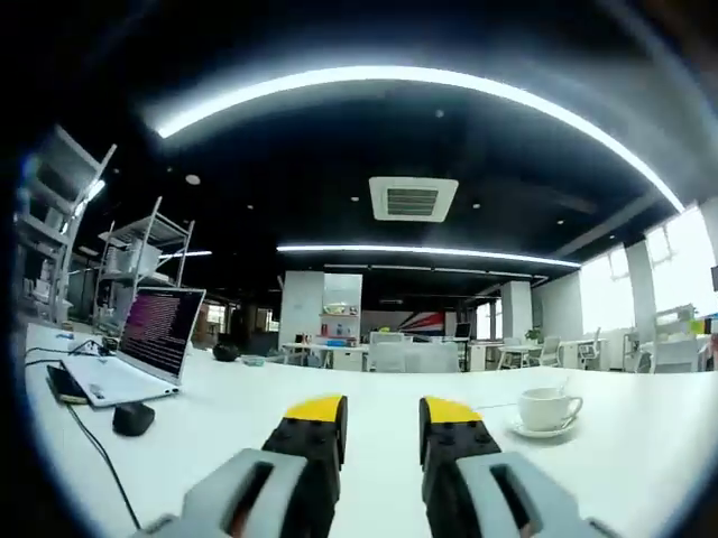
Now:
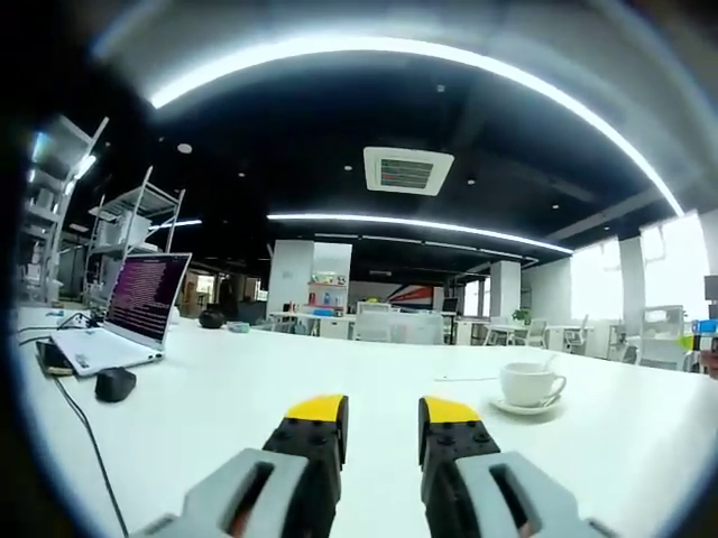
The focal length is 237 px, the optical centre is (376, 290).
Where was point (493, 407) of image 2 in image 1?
[511, 432]
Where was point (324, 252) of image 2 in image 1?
[335, 283]
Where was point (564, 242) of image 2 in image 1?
[572, 256]
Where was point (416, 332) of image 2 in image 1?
[431, 360]
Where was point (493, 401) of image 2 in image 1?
[511, 427]
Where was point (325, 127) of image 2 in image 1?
[331, 158]
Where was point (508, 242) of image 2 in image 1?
[516, 262]
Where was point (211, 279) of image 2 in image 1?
[222, 309]
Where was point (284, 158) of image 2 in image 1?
[291, 190]
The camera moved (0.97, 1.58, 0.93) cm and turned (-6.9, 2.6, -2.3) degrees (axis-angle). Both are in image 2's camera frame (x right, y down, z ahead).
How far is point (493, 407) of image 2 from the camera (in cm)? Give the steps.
Match in image 1: (511, 432)
Lens distortion: too large to triangulate
Depth ≈ 34.3 cm
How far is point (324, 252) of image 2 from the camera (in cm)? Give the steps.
Match in image 1: (335, 283)
Lens distortion: small
Corrected for the turn = (335, 283) rotated by (6.9, -2.6, 2.3) degrees = (324, 252)
Shift in x = 324 − 324 = 0 px, too small to triangulate
Depth ≈ 432.2 cm
